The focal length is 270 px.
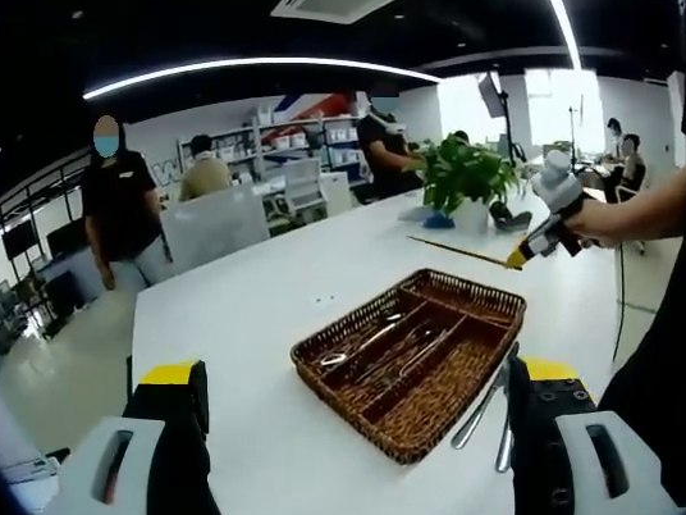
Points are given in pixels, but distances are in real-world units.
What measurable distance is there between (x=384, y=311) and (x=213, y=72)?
17.291 ft

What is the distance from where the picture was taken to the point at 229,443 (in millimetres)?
281

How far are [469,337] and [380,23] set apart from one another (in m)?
4.185

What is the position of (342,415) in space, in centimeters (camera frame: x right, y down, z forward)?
(-0.2, 21.2, 31.8)

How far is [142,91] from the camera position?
3.117 metres

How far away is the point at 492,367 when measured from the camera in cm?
31.8

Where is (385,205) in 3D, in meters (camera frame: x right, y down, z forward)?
(0.226, -0.272, 1.391)

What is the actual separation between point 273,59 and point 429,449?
178.25 inches

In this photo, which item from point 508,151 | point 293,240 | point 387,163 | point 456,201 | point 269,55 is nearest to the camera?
point 456,201

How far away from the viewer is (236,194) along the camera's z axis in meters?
1.126

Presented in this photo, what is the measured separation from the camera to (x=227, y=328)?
55.0cm

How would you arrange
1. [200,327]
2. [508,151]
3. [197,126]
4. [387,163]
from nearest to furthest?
[200,327] → [387,163] → [508,151] → [197,126]

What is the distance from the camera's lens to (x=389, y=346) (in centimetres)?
43.0

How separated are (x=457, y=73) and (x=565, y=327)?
20.596ft

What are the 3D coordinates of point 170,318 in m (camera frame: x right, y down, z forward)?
(-0.467, 0.168, 0.611)

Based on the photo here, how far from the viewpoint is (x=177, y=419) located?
6.3cm

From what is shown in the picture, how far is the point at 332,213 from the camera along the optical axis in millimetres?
3229

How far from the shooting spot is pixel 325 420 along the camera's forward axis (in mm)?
319

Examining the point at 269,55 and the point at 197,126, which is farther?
the point at 197,126

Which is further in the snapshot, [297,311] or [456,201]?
[456,201]

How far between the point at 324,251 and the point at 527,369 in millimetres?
831

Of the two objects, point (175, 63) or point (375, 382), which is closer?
point (375, 382)

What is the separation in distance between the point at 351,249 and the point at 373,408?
2.052ft
